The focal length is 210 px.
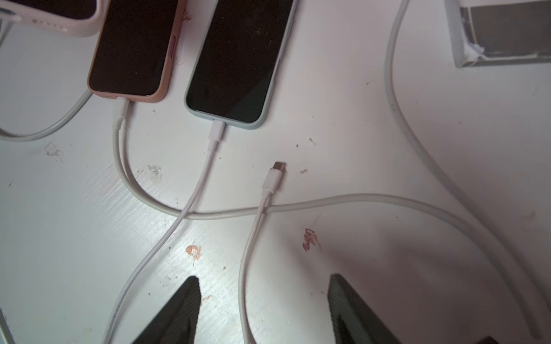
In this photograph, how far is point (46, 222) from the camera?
0.593ft

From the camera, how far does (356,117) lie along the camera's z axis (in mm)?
182

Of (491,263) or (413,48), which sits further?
(413,48)

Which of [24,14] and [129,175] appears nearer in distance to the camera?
[24,14]

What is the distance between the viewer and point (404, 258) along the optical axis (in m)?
0.163

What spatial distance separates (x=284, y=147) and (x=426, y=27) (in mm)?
156

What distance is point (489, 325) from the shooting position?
15.5 cm

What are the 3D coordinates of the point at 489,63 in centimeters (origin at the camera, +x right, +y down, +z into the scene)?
(16.9, -8.1, 18.0)

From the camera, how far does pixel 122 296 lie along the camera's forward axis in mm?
167

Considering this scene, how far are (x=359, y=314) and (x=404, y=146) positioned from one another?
0.141m

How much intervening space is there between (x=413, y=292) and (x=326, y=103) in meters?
0.147

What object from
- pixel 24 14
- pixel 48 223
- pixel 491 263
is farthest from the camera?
pixel 48 223

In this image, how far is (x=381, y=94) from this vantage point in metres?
0.184

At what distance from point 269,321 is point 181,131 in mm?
161

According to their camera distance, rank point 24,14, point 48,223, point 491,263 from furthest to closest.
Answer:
point 48,223, point 491,263, point 24,14

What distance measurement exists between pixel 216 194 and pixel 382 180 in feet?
0.436

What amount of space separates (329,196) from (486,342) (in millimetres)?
122

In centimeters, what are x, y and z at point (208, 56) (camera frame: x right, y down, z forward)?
(-6.1, -9.8, 18.8)

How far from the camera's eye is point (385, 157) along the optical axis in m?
0.175

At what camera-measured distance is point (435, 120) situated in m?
0.178

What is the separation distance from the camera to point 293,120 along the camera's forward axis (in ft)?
0.605

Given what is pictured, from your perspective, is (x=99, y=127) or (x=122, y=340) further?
(x=99, y=127)

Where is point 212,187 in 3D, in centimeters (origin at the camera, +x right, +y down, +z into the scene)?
(-5.4, 1.2, 17.8)
